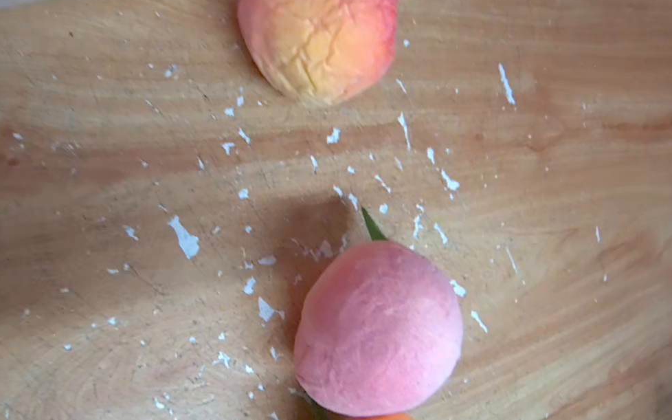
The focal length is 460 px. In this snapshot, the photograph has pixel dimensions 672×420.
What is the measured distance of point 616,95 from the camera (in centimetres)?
43.8

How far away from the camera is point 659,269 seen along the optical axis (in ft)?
1.468

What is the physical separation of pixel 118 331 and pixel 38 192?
65 mm

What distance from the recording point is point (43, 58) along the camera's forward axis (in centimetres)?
19.1

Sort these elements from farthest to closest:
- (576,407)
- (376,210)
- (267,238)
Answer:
(576,407)
(376,210)
(267,238)

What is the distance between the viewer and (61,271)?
18.2cm

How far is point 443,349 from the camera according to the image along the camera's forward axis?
0.194 metres

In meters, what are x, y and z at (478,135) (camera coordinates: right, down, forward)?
(0.094, -0.045, 0.336)

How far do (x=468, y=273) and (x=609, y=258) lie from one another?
162mm

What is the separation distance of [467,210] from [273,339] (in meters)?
0.160

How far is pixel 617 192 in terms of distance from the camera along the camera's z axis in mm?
422

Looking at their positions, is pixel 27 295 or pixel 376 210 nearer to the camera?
pixel 27 295

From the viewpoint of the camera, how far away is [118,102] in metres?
0.206

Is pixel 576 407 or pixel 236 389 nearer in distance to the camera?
pixel 236 389

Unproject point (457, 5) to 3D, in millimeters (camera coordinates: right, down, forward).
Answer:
(78, -124, 340)

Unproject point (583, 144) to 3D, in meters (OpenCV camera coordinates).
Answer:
(0.192, -0.044, 0.403)

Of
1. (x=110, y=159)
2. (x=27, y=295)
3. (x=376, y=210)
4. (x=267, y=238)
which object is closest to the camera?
(x=27, y=295)

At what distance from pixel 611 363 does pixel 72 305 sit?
1.315ft

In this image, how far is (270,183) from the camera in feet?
0.797

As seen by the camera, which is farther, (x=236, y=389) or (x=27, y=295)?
(x=236, y=389)

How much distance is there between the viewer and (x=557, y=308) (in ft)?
1.187

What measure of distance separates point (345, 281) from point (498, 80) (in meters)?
0.222

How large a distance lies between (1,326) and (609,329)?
0.422 m
